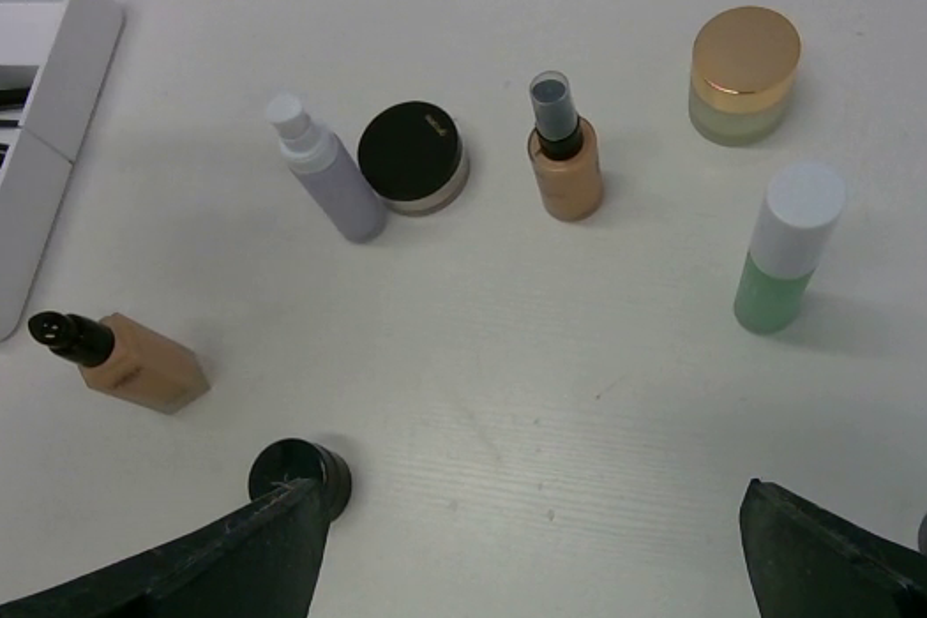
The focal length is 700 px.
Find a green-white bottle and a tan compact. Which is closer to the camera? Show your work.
Green-white bottle: at (804, 202), depth ~ 26.0 cm
Tan compact: at (749, 48), depth ~ 36.0 cm
Comparison: 26.0 < 36.0
Closer: green-white bottle
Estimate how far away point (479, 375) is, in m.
0.39
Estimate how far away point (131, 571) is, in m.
0.09
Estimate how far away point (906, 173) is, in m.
0.38
